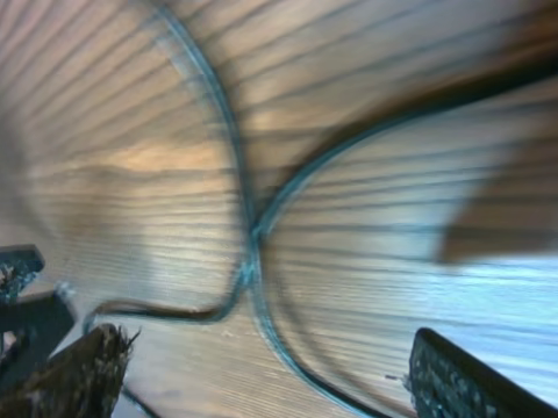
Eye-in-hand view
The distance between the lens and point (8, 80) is 0.161 m.
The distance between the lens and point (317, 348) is 0.149 m.
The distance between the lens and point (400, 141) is 0.093 m.
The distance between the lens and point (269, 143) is 0.112 m.
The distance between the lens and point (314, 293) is 0.134 m.
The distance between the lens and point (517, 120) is 0.079 m.
